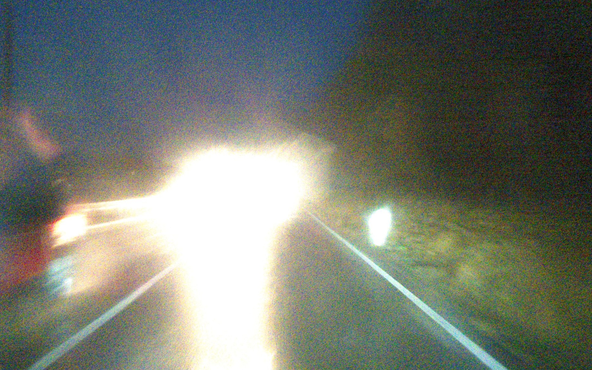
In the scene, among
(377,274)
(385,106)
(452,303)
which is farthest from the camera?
(385,106)

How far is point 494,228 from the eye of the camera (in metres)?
12.6

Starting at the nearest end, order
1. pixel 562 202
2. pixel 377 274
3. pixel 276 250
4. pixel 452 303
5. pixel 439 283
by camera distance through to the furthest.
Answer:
pixel 452 303 < pixel 439 283 < pixel 377 274 < pixel 562 202 < pixel 276 250

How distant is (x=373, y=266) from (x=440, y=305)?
327cm

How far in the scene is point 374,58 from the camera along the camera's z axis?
24051mm

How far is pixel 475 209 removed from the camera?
14.8 m

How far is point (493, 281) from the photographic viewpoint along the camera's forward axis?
9075 mm

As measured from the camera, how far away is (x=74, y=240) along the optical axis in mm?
7058

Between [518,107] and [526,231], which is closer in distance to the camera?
[526,231]

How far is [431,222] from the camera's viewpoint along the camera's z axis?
55.0 feet

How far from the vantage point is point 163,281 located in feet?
28.0

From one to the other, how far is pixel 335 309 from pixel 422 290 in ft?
5.81

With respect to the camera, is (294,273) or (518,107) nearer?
(294,273)

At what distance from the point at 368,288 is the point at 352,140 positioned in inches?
1370

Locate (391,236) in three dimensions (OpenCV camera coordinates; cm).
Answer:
(293, 151, 1659)

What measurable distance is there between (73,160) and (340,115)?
4919cm

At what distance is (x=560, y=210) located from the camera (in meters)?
10.6

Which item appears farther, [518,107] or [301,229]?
[301,229]

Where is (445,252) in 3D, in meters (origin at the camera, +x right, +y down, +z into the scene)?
(3.34, 1.45, 12.09)

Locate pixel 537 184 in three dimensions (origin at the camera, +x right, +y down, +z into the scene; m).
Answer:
(5.58, -0.02, 12.46)

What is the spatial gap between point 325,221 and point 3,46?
1580 cm

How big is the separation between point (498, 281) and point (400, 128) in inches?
814

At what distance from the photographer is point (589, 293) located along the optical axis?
23.3ft
